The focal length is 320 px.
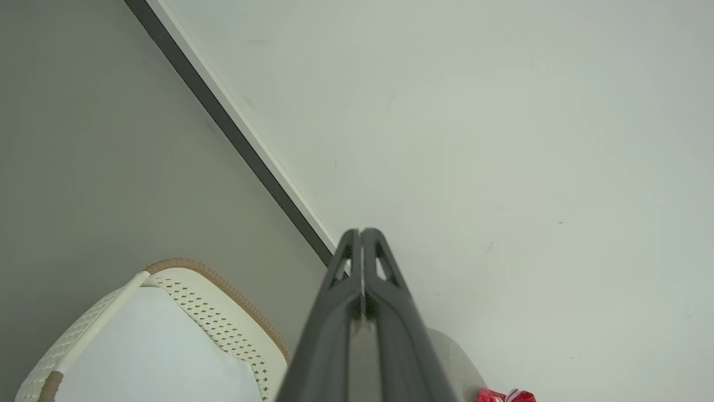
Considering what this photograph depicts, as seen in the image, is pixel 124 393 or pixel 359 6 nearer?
pixel 124 393

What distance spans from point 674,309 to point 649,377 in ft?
1.119

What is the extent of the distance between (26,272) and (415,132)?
2.091 ft

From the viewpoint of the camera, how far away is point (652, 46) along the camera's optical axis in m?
0.505

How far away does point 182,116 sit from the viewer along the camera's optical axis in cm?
65.1

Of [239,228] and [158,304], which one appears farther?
[239,228]

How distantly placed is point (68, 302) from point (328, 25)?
22.60 inches

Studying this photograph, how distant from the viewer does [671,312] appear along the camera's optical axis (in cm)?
79.5

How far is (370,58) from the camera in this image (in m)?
0.593

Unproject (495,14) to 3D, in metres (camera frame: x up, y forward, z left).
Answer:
(0.301, 0.522, -0.224)

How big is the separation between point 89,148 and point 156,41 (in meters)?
0.288

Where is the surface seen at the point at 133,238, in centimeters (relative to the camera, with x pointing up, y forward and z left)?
(-5.8, 49.2, 34.9)

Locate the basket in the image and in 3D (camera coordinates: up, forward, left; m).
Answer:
[210,304], at (-0.148, 0.449, 0.209)

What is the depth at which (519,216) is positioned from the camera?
2.379ft

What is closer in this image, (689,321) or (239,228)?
(239,228)

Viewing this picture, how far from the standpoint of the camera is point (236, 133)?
0.727 m

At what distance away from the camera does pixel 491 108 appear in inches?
23.86

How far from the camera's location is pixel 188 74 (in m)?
0.666
